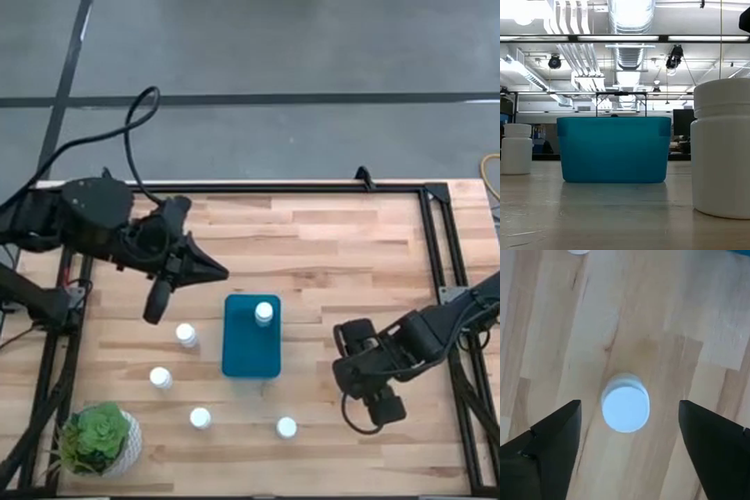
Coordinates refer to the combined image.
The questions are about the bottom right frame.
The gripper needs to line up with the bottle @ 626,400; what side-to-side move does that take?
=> 2 mm to the left
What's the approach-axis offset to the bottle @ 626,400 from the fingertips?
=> 54 mm
